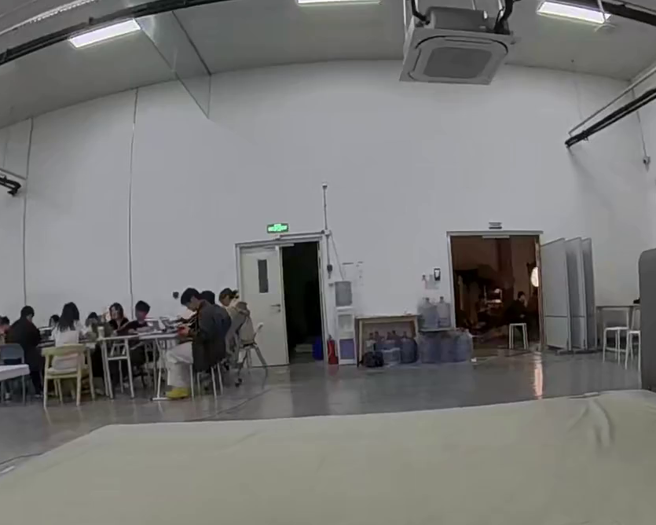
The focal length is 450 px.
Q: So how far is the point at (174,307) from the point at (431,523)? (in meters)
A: 7.30
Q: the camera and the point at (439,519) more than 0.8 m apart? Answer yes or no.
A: no
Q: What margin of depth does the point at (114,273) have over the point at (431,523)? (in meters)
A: 6.88
